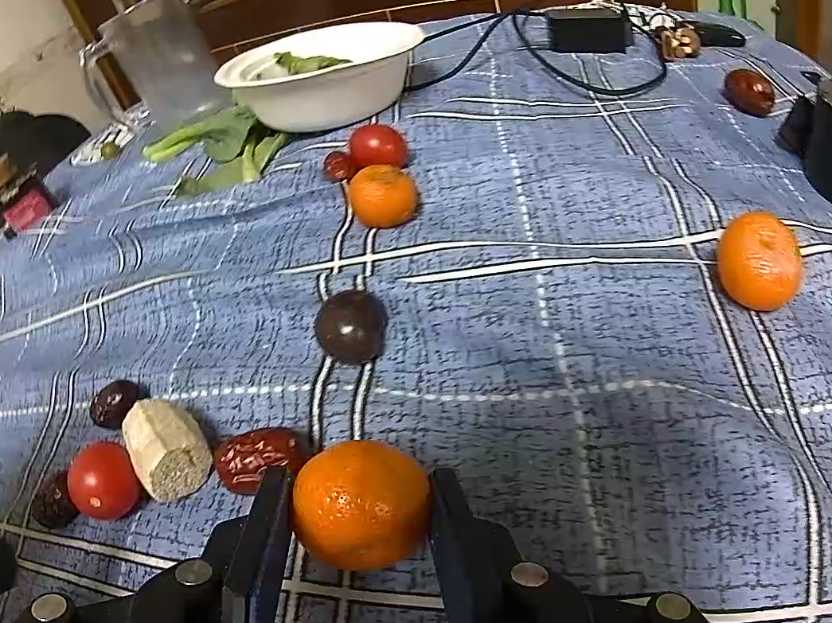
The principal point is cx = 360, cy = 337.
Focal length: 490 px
Taking the camera as the origin, where is the orange mandarin? Express it as x, y, z in millimeters along x forward, y right, z up.
(101, 1, -32)

position of the dark plum wrt camera, x forward, y right, z up, units millimeters?
(172, -2, 10)

